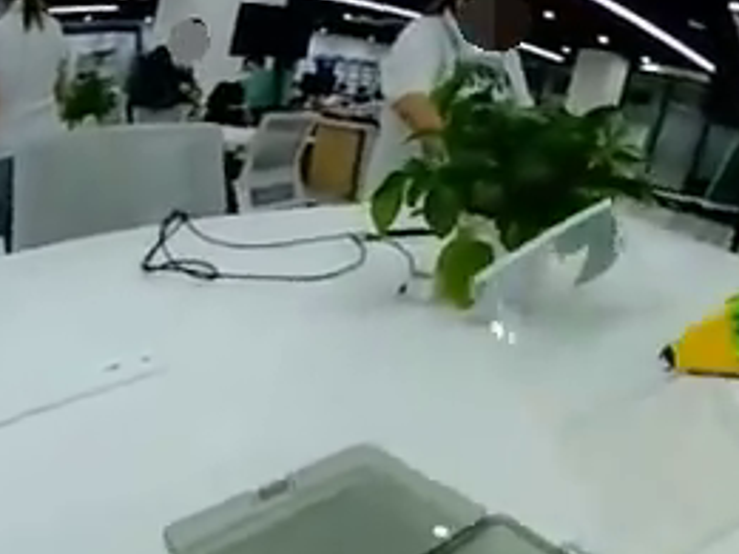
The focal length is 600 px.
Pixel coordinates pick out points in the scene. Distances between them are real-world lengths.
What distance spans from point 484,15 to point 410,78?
0.964 ft

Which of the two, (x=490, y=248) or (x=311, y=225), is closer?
(x=490, y=248)

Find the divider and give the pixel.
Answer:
(663,467)

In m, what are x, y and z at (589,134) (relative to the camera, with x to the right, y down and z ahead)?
(0.252, -0.181, 0.685)

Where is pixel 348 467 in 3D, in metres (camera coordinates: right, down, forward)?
(-0.017, 0.123, 0.384)

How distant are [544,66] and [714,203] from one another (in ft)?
13.270

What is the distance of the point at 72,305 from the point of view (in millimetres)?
725

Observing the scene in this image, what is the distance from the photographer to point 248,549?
1.001 feet

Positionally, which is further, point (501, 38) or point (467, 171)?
point (501, 38)

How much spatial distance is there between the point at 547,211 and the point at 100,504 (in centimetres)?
56.3

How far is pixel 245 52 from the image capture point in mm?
3635

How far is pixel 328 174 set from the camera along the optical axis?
16.501 feet

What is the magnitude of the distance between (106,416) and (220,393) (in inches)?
4.27

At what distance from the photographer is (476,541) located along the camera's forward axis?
0.304 meters

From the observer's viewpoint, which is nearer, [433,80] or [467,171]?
[467,171]

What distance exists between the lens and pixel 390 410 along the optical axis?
0.513 m

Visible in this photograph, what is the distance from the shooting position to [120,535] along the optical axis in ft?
1.128

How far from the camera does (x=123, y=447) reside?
438 mm
